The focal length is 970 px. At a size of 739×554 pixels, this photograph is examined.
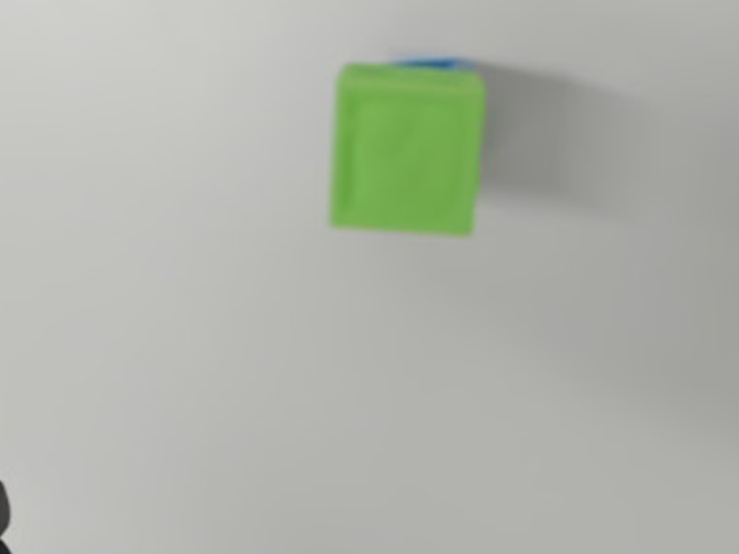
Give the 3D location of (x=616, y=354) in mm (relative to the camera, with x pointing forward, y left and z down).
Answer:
(483, -123, 39)

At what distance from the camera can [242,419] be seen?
503 mm

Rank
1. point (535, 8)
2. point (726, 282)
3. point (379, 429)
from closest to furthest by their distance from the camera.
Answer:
point (535, 8), point (726, 282), point (379, 429)

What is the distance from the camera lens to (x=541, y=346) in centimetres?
48.4

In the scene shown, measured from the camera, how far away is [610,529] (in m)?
0.512

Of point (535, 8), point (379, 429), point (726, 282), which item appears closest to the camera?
point (535, 8)

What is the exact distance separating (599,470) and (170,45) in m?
0.298

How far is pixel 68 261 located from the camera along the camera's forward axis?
48.2 centimetres

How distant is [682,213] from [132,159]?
26.2cm

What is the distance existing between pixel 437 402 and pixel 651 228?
137mm

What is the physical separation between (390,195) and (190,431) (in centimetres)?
21.0

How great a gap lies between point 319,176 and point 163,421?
0.151 metres

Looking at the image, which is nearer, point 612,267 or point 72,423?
point 612,267

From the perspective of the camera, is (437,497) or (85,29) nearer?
(85,29)

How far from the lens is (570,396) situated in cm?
49.1

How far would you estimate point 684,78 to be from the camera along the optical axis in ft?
1.450

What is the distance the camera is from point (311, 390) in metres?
0.496

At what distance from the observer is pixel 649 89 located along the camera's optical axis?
0.444m

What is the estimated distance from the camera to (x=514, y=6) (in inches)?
17.18

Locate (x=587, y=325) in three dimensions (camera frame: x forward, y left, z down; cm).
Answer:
(47.9, -10.8, 2.4)

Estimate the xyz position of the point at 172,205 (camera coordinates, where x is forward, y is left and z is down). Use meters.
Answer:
(0.471, 0.094, -0.034)

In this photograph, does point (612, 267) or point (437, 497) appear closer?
point (612, 267)

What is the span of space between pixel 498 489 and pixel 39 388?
0.238 m
